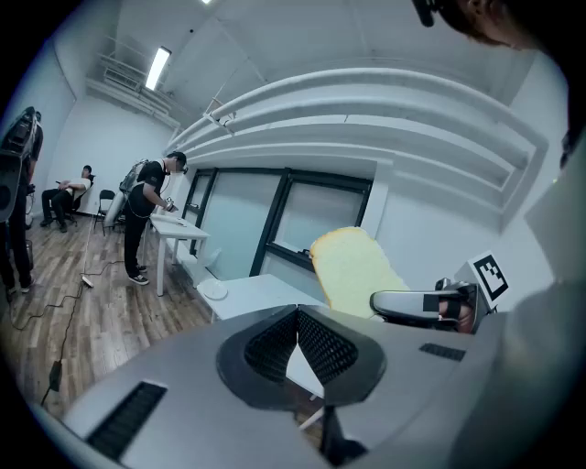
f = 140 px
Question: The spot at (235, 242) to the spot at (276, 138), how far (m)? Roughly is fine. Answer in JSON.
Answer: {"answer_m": 1.4}

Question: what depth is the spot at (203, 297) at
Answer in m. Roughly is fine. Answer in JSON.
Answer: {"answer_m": 0.5}

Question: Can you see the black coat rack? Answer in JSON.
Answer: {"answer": false}

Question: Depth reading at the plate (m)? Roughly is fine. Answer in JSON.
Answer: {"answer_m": 0.6}

